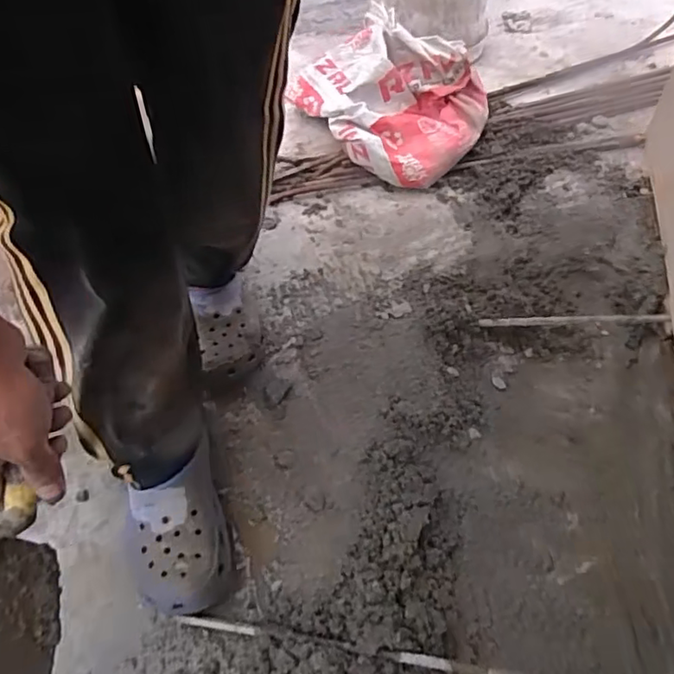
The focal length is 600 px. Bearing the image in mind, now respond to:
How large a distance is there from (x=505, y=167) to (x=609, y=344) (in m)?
0.42

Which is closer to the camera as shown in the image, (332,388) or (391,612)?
(391,612)

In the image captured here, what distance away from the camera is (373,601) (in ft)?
2.39

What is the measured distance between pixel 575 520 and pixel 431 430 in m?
0.22

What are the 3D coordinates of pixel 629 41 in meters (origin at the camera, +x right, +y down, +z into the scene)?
(0.752, -0.760, 1.402)

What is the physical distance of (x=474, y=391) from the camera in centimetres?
91.3

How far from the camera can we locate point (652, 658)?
0.73m

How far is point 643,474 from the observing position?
32.97 inches

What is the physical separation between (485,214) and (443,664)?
0.72 meters

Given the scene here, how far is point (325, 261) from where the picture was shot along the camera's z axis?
3.515 feet

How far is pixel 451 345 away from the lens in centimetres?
93.1

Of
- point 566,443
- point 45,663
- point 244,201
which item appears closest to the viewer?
point 45,663

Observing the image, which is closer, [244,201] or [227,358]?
[244,201]

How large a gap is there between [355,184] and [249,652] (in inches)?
31.21

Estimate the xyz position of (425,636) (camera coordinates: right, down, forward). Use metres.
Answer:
(0.103, 0.324, 0.718)

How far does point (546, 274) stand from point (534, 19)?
0.84 metres

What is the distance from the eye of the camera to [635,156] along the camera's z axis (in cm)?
116.7

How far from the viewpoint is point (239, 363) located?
90.7 cm

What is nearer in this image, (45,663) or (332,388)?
(45,663)

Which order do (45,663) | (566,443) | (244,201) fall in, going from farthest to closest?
(566,443) → (244,201) → (45,663)

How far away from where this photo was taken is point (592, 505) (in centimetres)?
83.2

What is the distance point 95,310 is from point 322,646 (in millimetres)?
441

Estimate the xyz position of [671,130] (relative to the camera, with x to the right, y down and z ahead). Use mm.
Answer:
(541, -335, 897)
